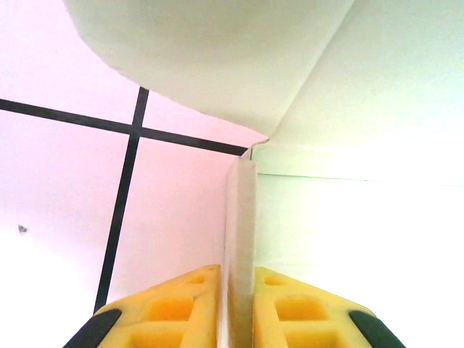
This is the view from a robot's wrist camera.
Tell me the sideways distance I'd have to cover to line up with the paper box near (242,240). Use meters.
right 0.002 meters
